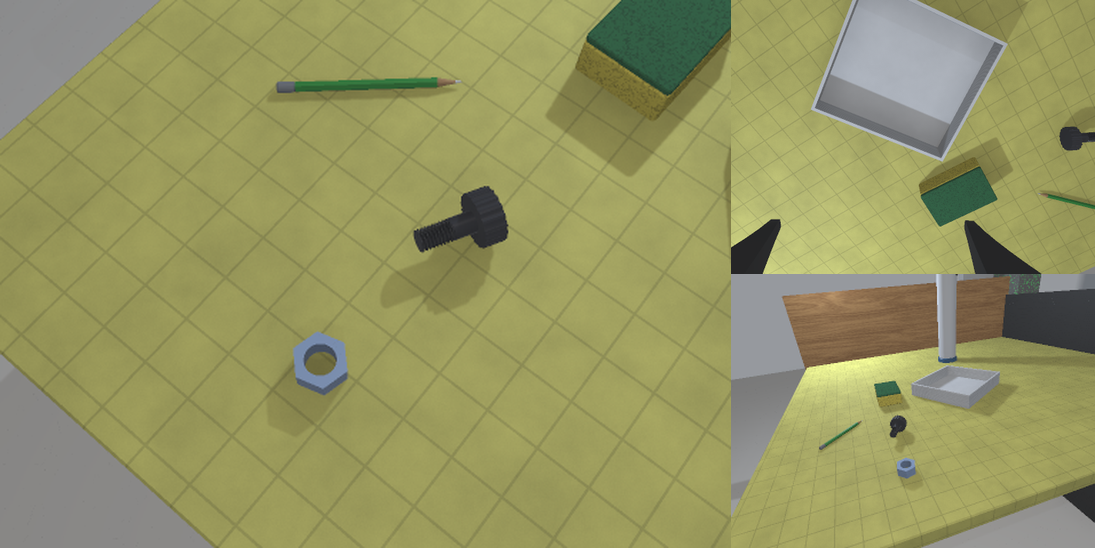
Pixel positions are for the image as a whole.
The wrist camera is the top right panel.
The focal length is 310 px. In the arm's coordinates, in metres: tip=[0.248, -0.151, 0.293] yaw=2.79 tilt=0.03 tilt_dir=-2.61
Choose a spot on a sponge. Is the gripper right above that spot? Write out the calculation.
Sponge: at (956, 191)
Going straight down, the gripper lands at: (882, 76)
Offset right in the image ≈ 0.124 m
Offset up in the image ≈ -0.185 m
Image right, in the arm's axes = (cos(yaw), sin(yaw)) = (cos(2.79), sin(2.79)) = (-0.939, 0.344)
Image up, in the arm's axes = (-sin(yaw), cos(yaw)) = (-0.344, -0.939)
Move = offset right × image right + offset up × image up = 0.124 × (-0.939, 0.344) + (-0.185) × (-0.344, -0.939) = (-0.053, 0.216) m
Goal = tip + move = (0.248, -0.151) + (-0.053, 0.216) = (0.195, 0.065) m
Distance to move = √((-0.053)² + 0.216²) = 0.222 m
Lined up (within 0.02 m)? 0.222 ≥ 0.02, so no
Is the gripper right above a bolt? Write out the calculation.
Bolt: at (1076, 138)
Going straight down, the gripper lands at: (882, 76)
Offset right in the image ≈ 0.306 m
Offset up in the image ≈ -0.089 m
Image right, in the arm's axes = (cos(yaw), sin(yaw)) = (cos(2.79), sin(2.79)) = (-0.939, 0.344)
Image up, in the arm's axes = (-sin(yaw), cos(yaw)) = (-0.344, -0.939)
Move = offset right × image right + offset up × image up = 0.306 × (-0.939, 0.344) + (-0.089) × (-0.344, -0.939) = (-0.257, 0.189) m
Goal = tip + move = (0.248, -0.151) + (-0.257, 0.189) = (-0.009, 0.038) m
Distance to move = √((-0.257)² + 0.189²) = 0.319 m
Lined up (within 0.02 m)? 0.319 ≥ 0.02, so no
